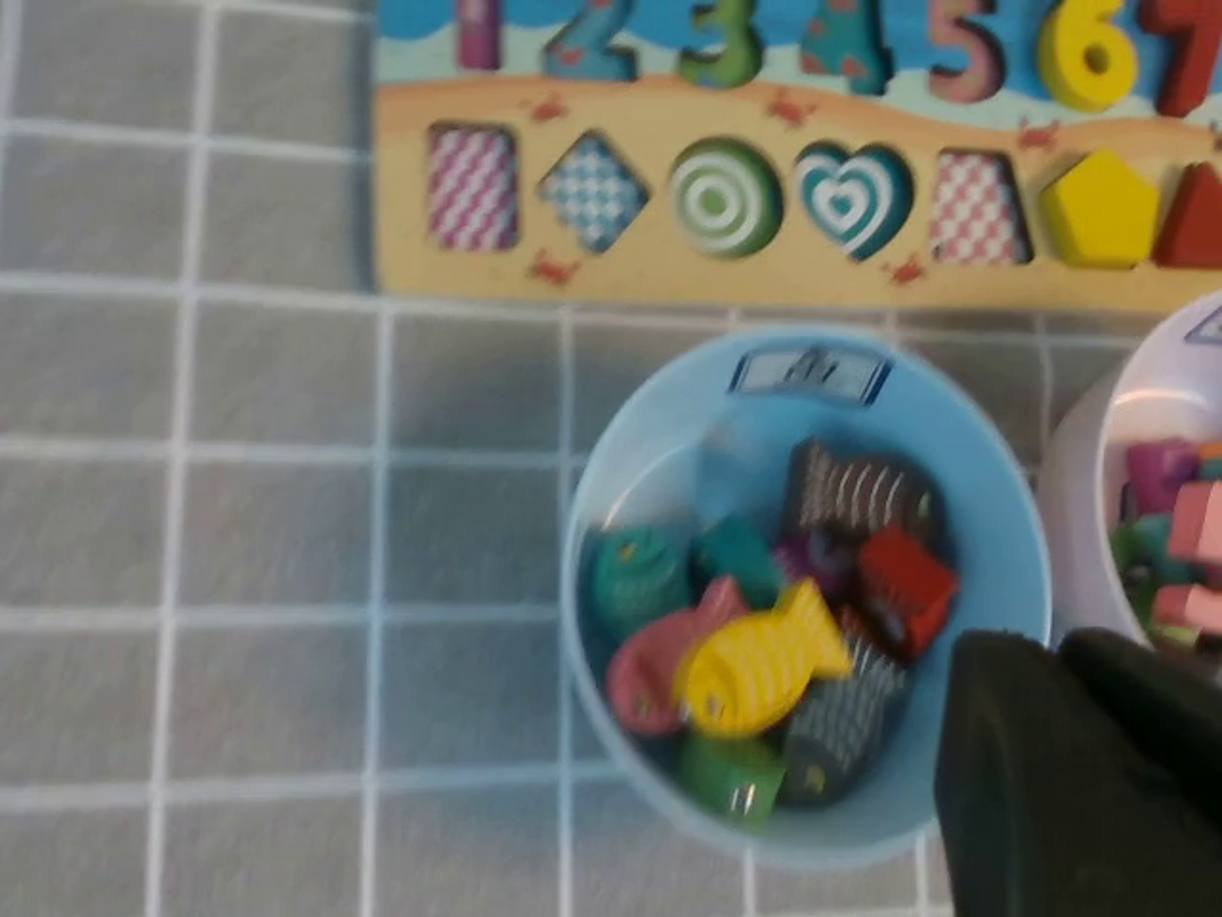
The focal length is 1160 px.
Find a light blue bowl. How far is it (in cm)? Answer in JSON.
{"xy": [694, 449], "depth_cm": 31.2}
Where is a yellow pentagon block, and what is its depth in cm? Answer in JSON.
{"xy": [1100, 209], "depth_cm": 34.4}
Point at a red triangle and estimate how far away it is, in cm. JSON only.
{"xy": [1190, 243], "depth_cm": 35.0}
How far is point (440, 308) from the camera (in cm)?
32.2
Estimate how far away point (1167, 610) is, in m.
0.30
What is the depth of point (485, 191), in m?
0.33
